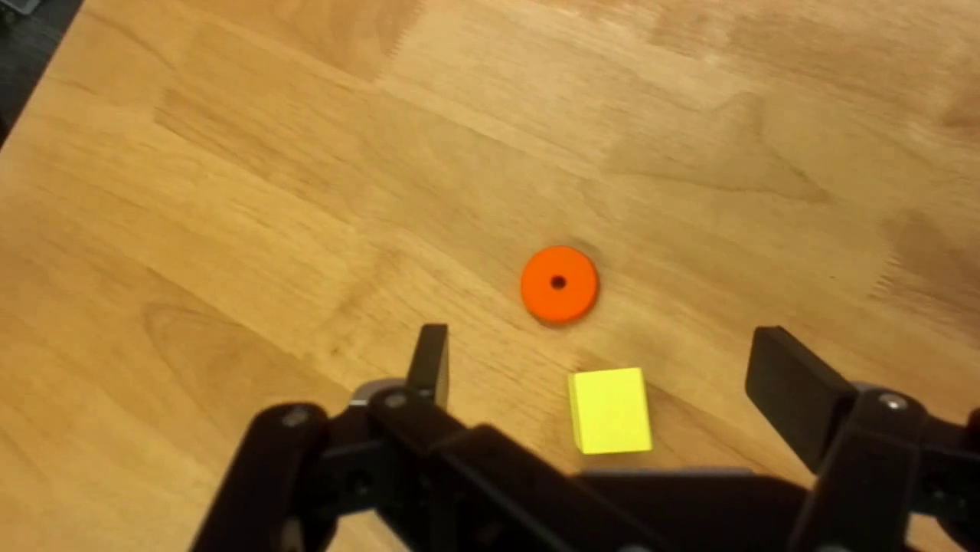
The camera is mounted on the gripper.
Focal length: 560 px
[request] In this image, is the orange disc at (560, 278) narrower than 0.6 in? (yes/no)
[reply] no
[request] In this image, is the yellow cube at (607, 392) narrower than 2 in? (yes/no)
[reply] yes
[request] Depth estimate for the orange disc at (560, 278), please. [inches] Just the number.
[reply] 10.7
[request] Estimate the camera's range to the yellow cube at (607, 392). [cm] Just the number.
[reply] 23.9
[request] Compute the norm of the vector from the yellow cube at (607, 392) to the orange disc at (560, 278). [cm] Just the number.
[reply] 6.1
